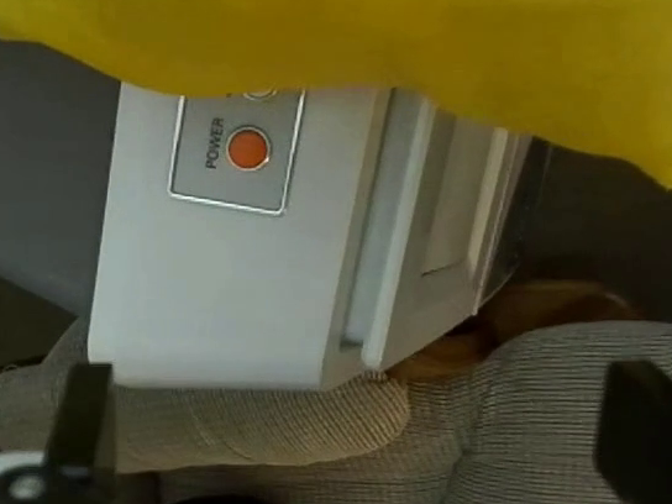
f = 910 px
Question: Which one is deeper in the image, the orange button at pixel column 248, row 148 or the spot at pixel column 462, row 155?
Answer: the spot at pixel column 462, row 155

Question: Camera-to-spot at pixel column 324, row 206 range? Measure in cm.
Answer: about 36.3 cm

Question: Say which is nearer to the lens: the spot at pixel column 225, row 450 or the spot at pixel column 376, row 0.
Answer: the spot at pixel column 376, row 0

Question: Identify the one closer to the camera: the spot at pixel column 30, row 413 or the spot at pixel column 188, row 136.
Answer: the spot at pixel column 188, row 136

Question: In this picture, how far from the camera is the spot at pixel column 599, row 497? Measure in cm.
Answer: about 71.8 cm

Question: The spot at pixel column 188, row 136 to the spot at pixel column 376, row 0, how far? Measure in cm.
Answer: about 13.1 cm

